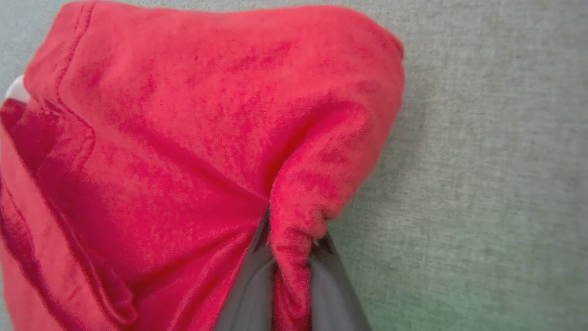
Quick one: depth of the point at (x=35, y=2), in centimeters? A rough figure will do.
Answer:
About 24 cm.
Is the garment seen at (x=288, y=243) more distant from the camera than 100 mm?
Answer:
No.
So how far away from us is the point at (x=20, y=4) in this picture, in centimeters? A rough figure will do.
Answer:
About 25 cm.
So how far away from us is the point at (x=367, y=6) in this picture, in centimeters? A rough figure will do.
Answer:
About 13 cm.
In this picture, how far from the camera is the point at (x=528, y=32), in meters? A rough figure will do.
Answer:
About 0.10 m.
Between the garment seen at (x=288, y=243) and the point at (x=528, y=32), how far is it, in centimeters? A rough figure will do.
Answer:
About 12 cm.
